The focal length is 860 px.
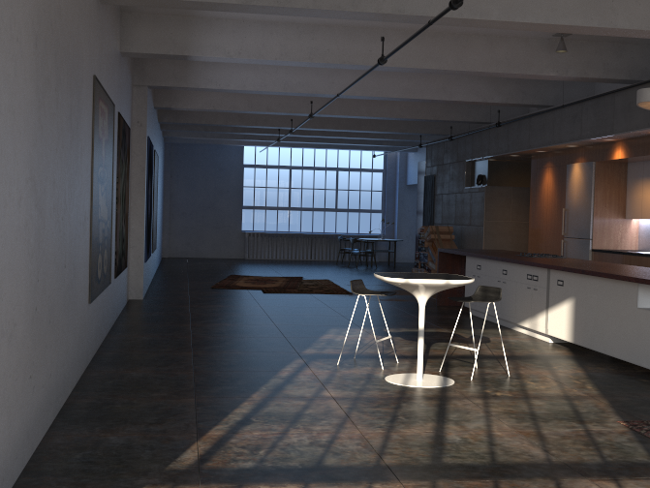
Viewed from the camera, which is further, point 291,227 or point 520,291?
point 291,227

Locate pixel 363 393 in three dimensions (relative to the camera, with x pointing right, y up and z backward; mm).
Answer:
(321, -1238, -7101)

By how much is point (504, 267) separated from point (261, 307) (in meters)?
3.86

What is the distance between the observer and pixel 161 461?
16.4 feet

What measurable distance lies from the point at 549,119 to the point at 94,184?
28.6ft

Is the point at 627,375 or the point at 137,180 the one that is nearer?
the point at 627,375

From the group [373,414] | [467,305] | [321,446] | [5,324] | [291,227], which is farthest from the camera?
[291,227]

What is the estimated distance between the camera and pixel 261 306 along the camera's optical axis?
44.2 feet

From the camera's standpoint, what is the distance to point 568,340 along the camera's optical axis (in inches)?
386

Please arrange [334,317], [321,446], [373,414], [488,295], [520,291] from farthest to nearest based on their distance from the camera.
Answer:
[334,317], [520,291], [488,295], [373,414], [321,446]

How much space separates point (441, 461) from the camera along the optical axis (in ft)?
17.0

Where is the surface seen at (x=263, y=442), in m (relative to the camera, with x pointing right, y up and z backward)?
(-0.40, -1.27, -5.48)

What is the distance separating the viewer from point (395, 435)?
5.78m

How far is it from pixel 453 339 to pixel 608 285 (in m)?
2.20

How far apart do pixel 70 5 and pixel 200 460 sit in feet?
11.2

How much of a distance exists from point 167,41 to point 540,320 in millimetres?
5861

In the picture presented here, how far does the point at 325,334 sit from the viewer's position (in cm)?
1054

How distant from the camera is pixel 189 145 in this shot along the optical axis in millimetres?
26788

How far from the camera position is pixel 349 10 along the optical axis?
839cm

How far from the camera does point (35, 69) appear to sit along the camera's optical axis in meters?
4.84

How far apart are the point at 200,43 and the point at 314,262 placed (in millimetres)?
15368

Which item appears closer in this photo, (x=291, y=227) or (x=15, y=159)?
(x=15, y=159)

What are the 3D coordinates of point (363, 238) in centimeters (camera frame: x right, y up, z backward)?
(116, 16, -2568)
